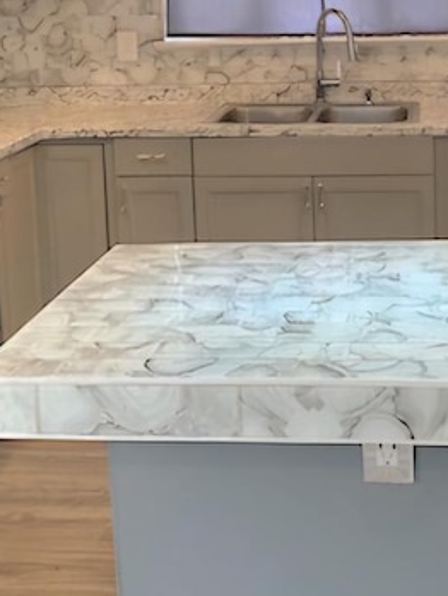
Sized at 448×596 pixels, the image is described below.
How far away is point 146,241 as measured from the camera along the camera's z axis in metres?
4.20

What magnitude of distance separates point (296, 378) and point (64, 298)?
592 mm

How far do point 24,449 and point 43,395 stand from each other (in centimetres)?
215

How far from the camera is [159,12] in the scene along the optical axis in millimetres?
4546

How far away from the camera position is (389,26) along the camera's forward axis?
439cm

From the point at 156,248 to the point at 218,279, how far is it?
321 millimetres

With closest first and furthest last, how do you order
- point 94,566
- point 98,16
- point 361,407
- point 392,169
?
point 361,407, point 94,566, point 392,169, point 98,16

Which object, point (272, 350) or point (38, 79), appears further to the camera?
point (38, 79)

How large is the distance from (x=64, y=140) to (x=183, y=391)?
107 inches

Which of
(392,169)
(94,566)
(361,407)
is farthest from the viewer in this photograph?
(392,169)

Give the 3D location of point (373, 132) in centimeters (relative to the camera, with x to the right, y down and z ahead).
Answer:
(53, -59, 386)

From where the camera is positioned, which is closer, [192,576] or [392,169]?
[192,576]

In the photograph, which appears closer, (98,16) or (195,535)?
(195,535)

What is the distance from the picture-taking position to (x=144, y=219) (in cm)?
416

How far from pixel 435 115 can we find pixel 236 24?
984 millimetres

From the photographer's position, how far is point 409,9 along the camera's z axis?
4.35m

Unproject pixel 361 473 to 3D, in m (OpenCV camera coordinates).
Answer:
(0.20, 0.26, 1.67)

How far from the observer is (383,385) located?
150 centimetres

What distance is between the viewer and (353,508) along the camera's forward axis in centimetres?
169

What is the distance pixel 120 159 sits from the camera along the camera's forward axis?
13.4 ft

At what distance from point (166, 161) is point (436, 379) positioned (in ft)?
8.84

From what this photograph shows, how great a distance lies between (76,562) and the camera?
3.01 m

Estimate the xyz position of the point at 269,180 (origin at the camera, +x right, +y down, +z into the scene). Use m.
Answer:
(0.16, -0.43, 4.00)
